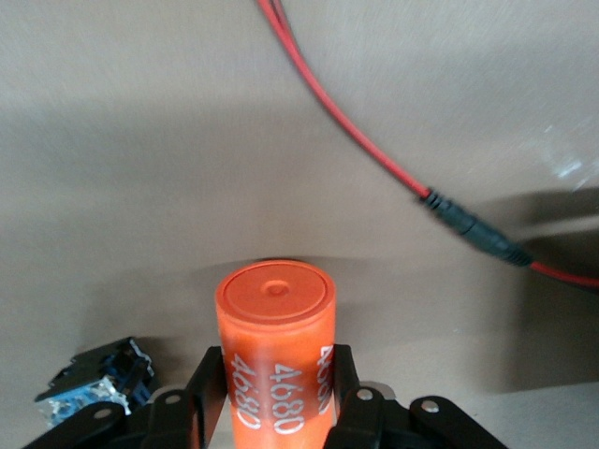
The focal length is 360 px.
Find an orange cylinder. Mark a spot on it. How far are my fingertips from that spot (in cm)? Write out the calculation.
Where the fingertips would meet: pixel (279, 365), depth: about 16.4 cm
Orange cylinder: pixel (275, 304), depth: about 12.9 cm
Forward = object depth - fingertip depth = 12.9 - 16.4 = -3.5 cm
Right of the fingertips: about 0.1 cm
Down from the fingertips: about -3.5 cm
Distance = sqrt(forward^2 + right^2 + down^2) = sqrt((-3.5)^2 + 0.1^2 + (-3.5)^2) = 5.0 cm
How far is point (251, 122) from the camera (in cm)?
14.1
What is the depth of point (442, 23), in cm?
13.1
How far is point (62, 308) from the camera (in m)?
0.170
